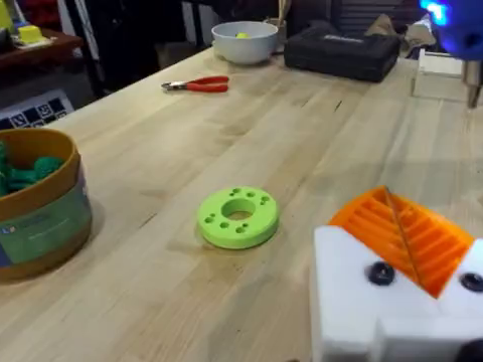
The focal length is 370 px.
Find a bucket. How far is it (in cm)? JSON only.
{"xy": [26, 217], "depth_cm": 31.4}
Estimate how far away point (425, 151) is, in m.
0.555
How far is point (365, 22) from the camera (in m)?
1.572
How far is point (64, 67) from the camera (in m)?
3.250
